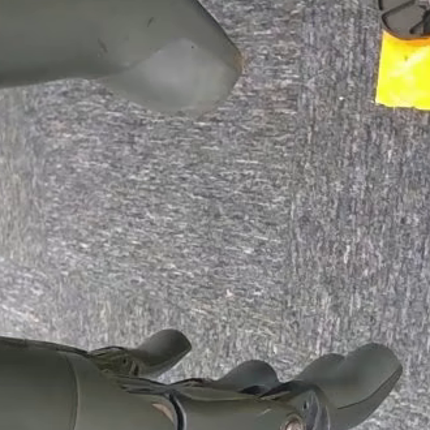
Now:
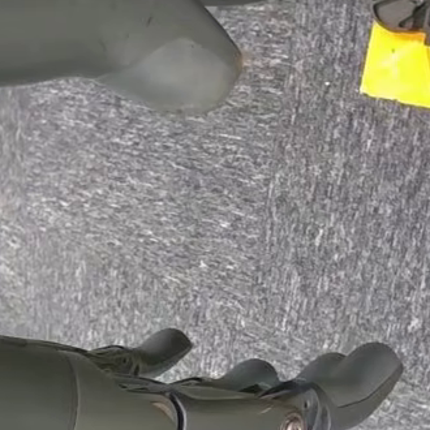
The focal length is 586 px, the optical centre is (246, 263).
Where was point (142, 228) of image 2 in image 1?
[165, 262]
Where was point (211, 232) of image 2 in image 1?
[235, 260]
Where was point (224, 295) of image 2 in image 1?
[254, 322]
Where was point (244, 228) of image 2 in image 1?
[268, 252]
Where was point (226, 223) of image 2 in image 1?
[249, 249]
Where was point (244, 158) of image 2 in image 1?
[262, 181]
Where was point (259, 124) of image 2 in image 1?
[276, 146]
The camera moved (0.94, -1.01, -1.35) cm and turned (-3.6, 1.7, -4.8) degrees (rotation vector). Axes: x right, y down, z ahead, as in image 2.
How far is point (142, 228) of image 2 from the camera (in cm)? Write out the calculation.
Same point in image 1: (165, 262)
Lens distortion: small
Without the rotation = (165, 262) rotated by (3.6, -1.7, 4.8) degrees = (149, 218)
Disparity in y = 218 − 228 = -10 px
Pixels from centre = 218 − 263 = -45 px
Depth = (focal length × move down − pixels from centre × move ahead) ÷ disparity = (586 × (-1.01) − (-45) × (-1.35)) ÷ (-10) = (-591.86 − 60.75) ÷ (-10) = -652.61 ÷ (-10) = 65.3 cm
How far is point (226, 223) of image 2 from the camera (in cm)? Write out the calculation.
Same point in image 1: (249, 249)
Lens distortion: small
Without the rotation = (249, 249) rotated by (3.6, -1.7, 4.8) degrees = (234, 212)
Disparity in y = 212 − 223 = -11 px
Pixels from centre = 212 − 263 = -51 px
Depth = (focal length × move down − pixels from centre × move ahead) ÷ disparity = (586 × (-1.01) − (-51) × (-1.35)) ÷ (-11) = (-591.86 − 68.85) ÷ (-11) = -660.71 ÷ (-11) = 60.1 cm
